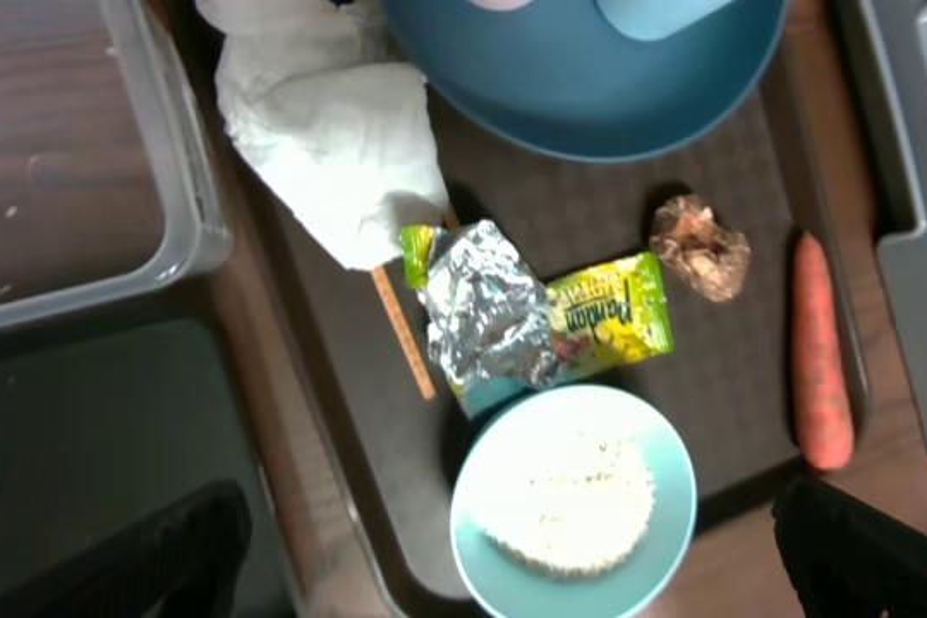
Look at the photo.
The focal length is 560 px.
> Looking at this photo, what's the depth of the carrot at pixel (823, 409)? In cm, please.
approx. 31.3 cm
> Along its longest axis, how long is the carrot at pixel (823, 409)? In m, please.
approx. 0.128 m
